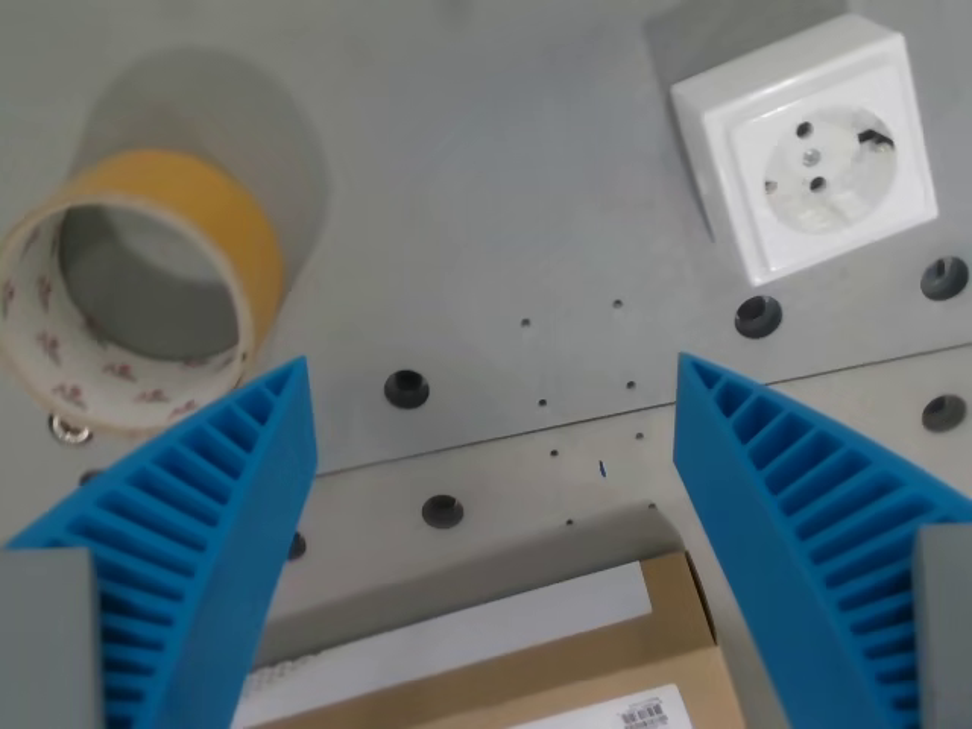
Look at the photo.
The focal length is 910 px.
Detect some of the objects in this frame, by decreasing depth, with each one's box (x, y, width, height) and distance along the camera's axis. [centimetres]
- cardboard box: [264, 553, 480, 176]; 35.5 cm
- yellow tape roll: [0, 150, 284, 284]; 32.6 cm
- white power socket: [671, 15, 266, 269]; 29.6 cm

